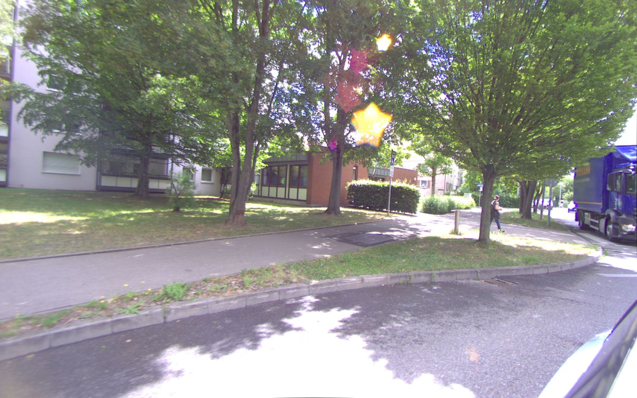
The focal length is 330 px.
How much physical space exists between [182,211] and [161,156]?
41.6ft

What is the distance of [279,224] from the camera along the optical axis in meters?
11.2

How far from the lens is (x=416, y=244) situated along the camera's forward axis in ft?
29.3

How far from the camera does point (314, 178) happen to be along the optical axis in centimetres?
2086

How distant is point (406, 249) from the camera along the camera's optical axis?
815 centimetres

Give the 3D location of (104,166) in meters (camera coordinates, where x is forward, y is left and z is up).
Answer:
(26.40, 16.87, 2.18)

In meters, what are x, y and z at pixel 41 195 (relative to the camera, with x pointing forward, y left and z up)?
(17.44, 14.43, 0.01)

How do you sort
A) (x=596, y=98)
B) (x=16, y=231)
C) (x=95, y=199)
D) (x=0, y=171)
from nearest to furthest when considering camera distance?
(x=596, y=98), (x=16, y=231), (x=95, y=199), (x=0, y=171)

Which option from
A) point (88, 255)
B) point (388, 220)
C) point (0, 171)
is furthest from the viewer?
point (0, 171)

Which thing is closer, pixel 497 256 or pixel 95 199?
pixel 497 256

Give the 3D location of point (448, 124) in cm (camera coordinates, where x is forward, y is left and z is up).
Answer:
(812, -331, 167)

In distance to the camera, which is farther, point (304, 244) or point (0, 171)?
point (0, 171)

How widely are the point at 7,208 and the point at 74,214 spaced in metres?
2.56

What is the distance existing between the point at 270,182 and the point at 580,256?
1947 centimetres

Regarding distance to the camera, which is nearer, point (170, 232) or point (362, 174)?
point (170, 232)

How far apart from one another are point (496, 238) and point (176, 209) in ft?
39.4

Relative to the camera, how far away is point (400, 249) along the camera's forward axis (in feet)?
26.7

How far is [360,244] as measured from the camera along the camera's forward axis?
27.1ft

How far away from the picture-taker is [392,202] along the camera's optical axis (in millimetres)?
19326

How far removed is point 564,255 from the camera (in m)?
7.99

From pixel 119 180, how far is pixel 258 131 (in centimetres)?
2100

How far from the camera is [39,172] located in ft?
74.1

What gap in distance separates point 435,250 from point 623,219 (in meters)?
10.4
